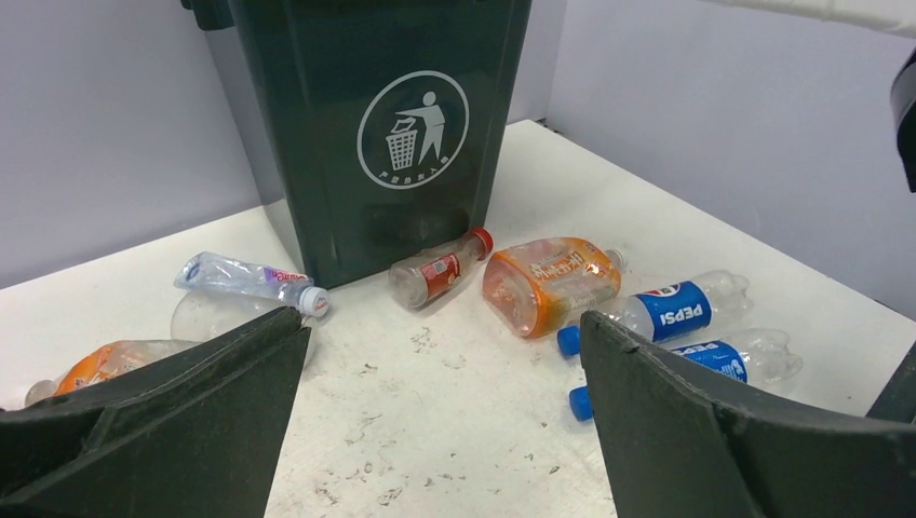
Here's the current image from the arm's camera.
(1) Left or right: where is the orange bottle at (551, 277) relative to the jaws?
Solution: right
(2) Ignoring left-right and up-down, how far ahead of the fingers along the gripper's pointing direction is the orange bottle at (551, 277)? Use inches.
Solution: about 9.8 inches
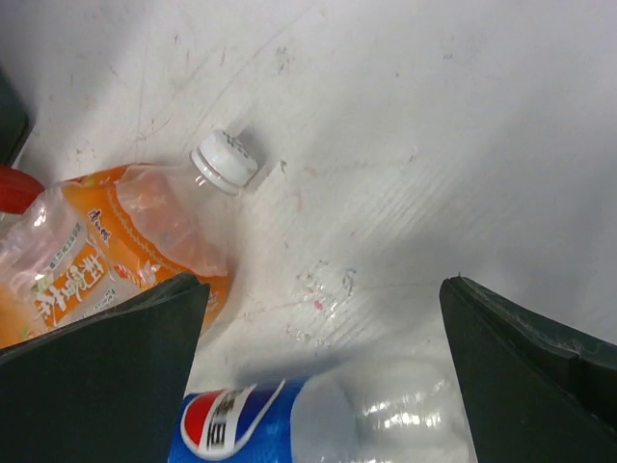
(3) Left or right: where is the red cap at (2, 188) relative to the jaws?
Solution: left
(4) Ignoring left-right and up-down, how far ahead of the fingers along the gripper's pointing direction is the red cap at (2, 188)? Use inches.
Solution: about 4.4 inches
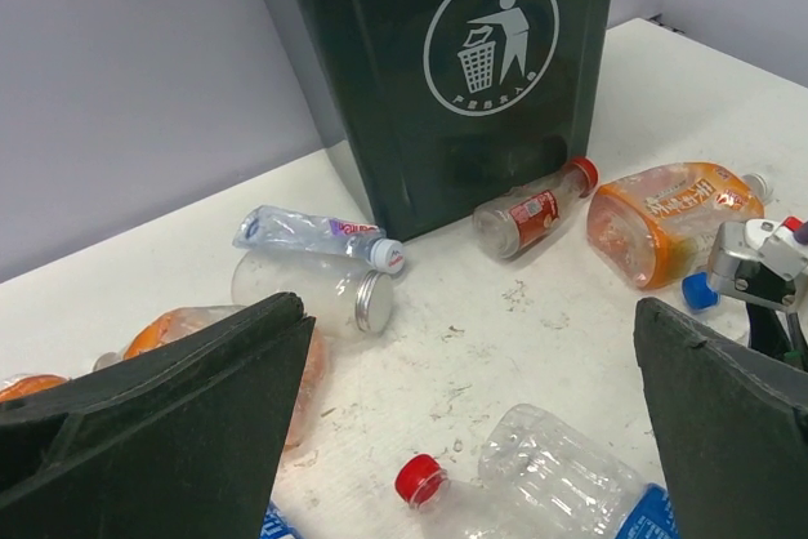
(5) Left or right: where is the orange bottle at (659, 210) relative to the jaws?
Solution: right
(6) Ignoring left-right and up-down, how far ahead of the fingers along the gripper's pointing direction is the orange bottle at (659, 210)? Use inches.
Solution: about 10.6 inches
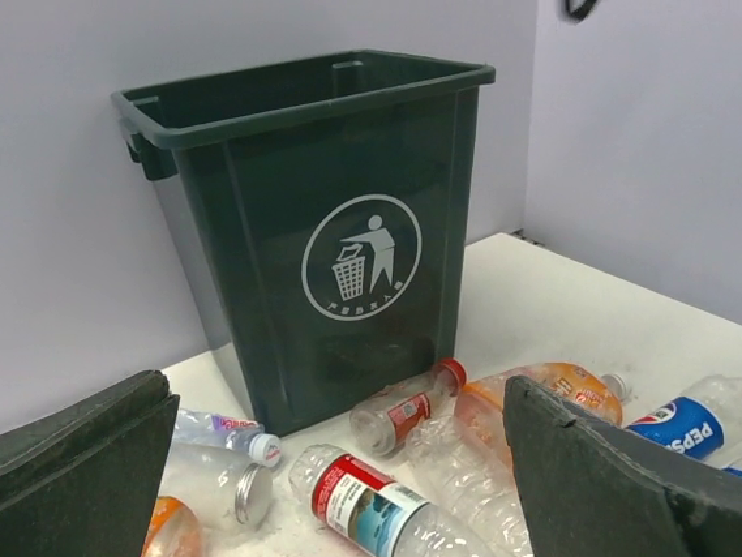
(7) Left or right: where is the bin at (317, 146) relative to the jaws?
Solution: left
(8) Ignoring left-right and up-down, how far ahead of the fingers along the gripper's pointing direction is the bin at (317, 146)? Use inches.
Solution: about 12.5 inches
